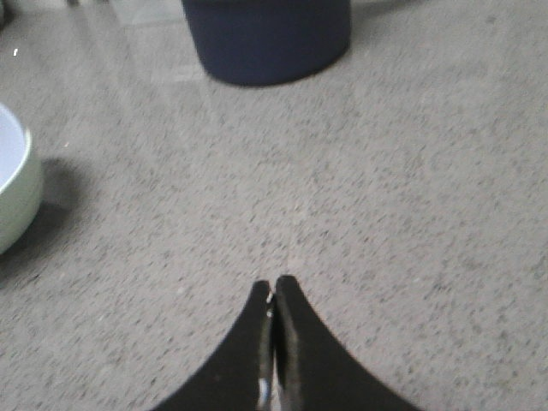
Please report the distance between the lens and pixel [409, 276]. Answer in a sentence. Looking through the camera, pixel [409, 276] is about 229 mm away.
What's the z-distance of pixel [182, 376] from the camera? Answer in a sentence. From the viewpoint of this photo, pixel [182, 376] is 211 mm away.
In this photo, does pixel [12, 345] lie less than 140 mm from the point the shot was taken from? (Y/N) N
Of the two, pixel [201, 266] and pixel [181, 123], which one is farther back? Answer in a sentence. Measured from the camera, the farther of pixel [201, 266] and pixel [181, 123] is pixel [181, 123].
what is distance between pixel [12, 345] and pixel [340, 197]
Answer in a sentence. distance from pixel [12, 345] to pixel [340, 197] is roughly 213 mm
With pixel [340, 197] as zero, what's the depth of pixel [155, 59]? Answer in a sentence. Subtracting the depth of pixel [340, 197] from that of pixel [155, 59] gives 197 mm.
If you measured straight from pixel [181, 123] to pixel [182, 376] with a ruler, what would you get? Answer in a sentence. The segment joining pixel [181, 123] and pixel [182, 376] has a length of 227 mm.
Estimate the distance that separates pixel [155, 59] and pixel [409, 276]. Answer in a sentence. Measured in 3D, the distance from pixel [155, 59] to pixel [409, 276] is 376 mm.
